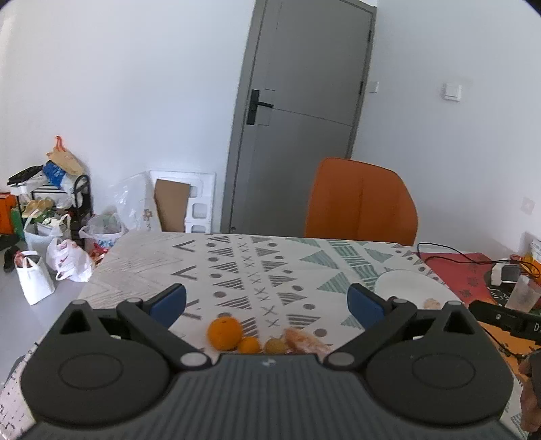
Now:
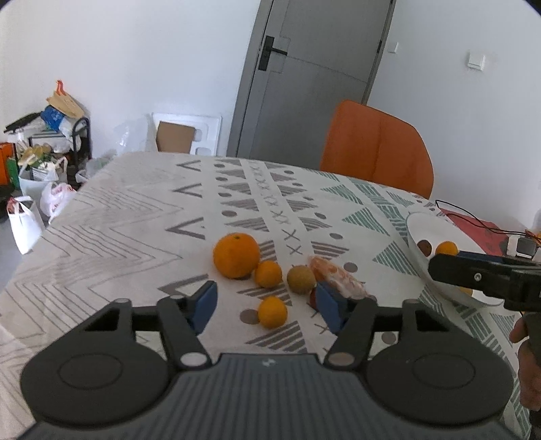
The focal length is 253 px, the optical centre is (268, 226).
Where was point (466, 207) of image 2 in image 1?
[453, 240]
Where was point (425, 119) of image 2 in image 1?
[408, 158]
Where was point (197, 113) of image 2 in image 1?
[192, 170]
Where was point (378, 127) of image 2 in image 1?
[360, 179]
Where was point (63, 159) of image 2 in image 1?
[66, 216]
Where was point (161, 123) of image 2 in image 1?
[158, 180]
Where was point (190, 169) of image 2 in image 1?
[186, 250]
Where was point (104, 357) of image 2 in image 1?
on the gripper
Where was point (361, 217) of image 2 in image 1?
[335, 282]
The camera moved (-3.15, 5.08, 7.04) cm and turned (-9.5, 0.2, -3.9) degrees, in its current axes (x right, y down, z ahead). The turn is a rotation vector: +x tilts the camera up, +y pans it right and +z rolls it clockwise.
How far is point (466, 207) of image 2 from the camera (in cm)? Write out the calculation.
In image 1: (453, 240)
Lens distortion: too large to triangulate
Depth by eye ≈ 84.1 cm
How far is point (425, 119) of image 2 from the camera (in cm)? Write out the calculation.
In image 1: (408, 158)
Lens distortion: too large to triangulate
Depth by eye ≈ 106.4 cm
